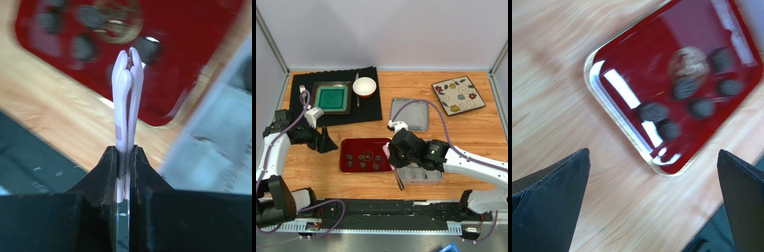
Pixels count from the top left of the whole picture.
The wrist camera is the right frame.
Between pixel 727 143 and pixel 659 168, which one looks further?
pixel 727 143

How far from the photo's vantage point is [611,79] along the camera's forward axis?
25.1cm

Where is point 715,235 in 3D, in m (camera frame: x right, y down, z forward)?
(0.113, 0.159, 0.319)

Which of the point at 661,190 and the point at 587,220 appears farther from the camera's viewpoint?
the point at 661,190

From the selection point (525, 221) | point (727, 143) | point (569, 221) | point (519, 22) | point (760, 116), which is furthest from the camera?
point (760, 116)

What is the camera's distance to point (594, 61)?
0.241 m

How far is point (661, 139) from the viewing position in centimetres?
27.3

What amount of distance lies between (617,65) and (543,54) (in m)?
0.074

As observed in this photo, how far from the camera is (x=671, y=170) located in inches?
10.87

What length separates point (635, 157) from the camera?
0.267 m

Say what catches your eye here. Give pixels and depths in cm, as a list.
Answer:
- glossy red tray (648, 57): 26.9 cm

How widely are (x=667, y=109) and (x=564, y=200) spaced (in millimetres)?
193

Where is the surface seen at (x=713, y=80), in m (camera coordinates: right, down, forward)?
(0.105, -0.062, 0.309)

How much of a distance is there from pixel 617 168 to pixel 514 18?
0.176 m

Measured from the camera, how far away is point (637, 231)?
270 mm

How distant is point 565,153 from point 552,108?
46mm

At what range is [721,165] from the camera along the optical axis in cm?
13.5

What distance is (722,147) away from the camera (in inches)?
12.74
